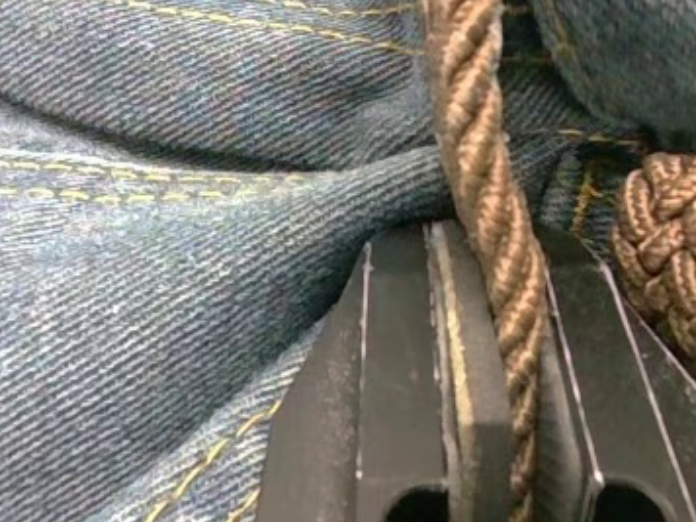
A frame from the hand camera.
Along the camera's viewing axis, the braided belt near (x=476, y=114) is 6.4 centimetres out.
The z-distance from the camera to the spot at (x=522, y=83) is 8.6 centimetres.
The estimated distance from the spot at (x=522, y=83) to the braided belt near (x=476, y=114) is 2.5 centimetres.
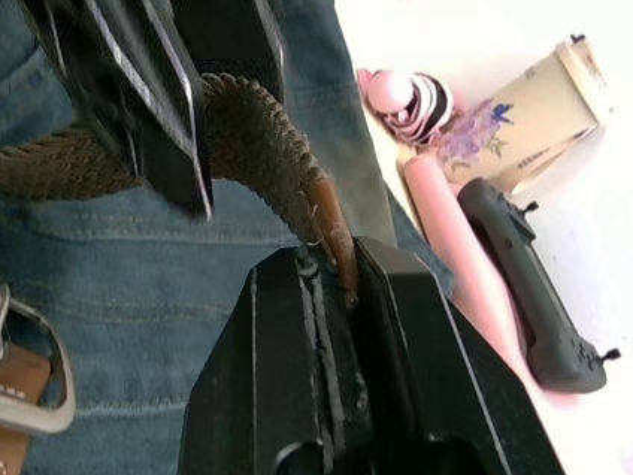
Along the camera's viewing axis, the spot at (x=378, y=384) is 6.8 centimetres out.
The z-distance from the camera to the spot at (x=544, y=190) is 61.4 centimetres.
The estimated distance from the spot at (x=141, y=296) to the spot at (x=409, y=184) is 37.5 centimetres.
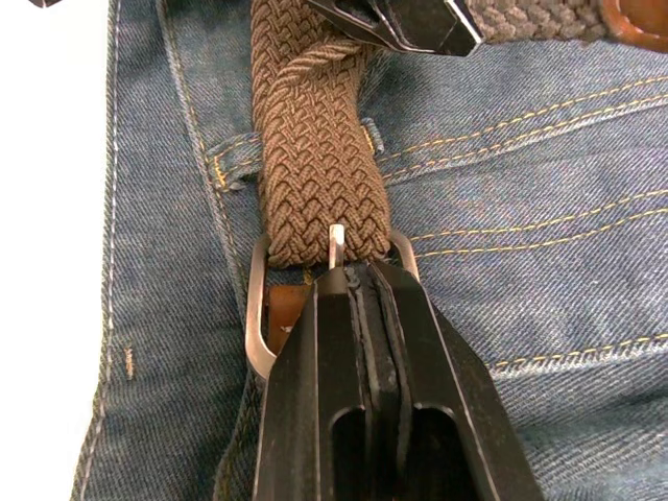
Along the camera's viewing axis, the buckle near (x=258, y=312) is 9.5 centimetres out.
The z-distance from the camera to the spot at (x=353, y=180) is 10.3 centimetres.
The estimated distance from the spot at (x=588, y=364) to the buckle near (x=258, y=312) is 7.6 centimetres.
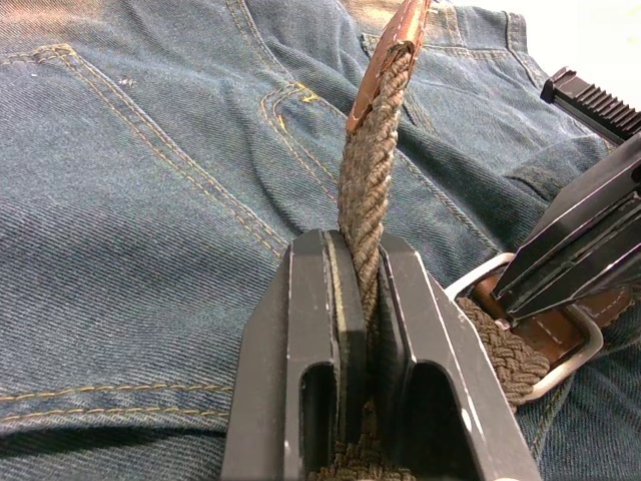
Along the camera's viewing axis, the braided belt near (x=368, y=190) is 7.4 centimetres out.
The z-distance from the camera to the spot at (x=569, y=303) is 11.9 centimetres.
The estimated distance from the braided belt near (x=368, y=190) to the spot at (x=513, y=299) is 8.3 centimetres.
